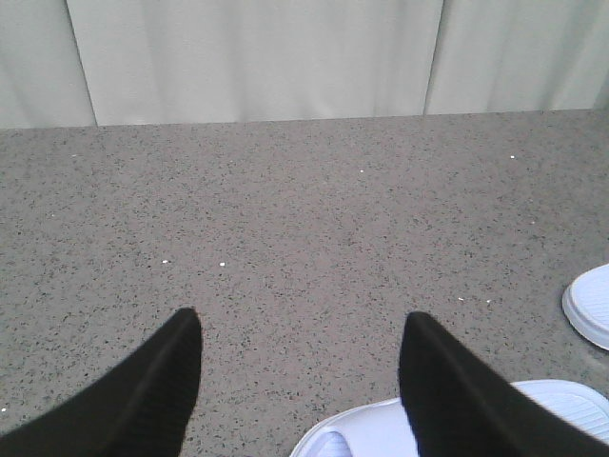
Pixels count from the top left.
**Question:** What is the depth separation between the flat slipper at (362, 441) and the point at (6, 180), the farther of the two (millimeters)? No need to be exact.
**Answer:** 228

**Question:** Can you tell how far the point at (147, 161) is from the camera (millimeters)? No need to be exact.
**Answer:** 556

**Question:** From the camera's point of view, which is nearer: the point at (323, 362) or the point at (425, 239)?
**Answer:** point at (323, 362)

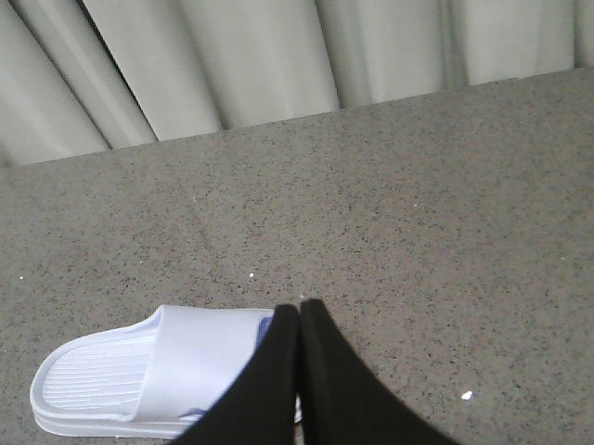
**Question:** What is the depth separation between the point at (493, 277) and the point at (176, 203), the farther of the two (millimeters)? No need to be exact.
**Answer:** 163

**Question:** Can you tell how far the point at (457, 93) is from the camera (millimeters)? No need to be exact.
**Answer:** 583

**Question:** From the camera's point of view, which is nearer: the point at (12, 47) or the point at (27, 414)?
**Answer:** point at (27, 414)

